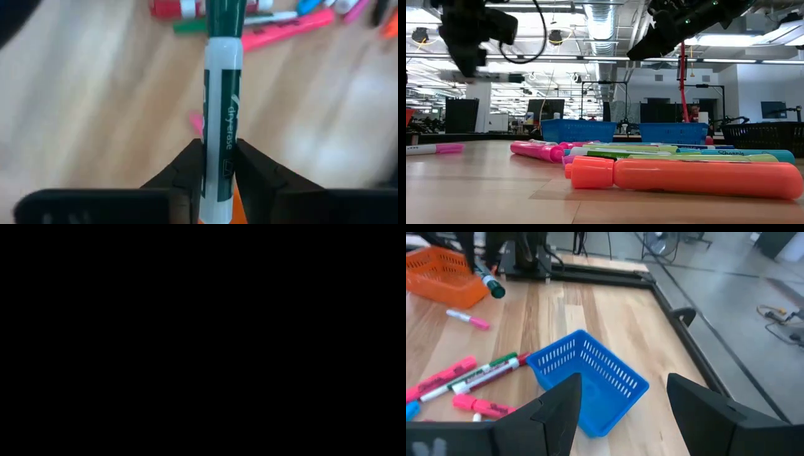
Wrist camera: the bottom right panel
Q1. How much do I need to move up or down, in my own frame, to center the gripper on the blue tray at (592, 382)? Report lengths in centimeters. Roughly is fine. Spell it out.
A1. Down: thirteen centimetres.

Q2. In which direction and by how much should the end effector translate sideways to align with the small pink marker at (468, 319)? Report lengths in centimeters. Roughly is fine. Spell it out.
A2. Left: twenty-seven centimetres.

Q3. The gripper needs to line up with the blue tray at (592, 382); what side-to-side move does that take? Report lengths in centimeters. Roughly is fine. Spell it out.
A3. Left: three centimetres.

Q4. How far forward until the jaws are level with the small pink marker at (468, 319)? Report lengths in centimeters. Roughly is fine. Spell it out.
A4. Twenty-seven centimetres.

